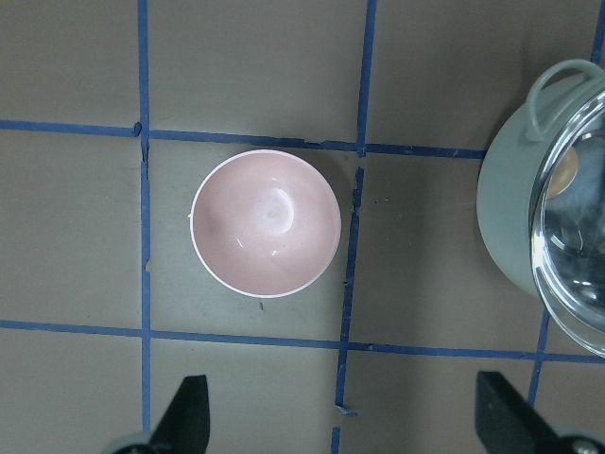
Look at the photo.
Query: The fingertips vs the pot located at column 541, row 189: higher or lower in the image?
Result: Lower.
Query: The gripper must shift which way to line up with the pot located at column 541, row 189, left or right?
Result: Right.
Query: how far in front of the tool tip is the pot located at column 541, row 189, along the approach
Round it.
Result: Roughly 0.21 metres.
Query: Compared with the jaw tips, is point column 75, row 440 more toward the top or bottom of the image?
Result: Bottom.
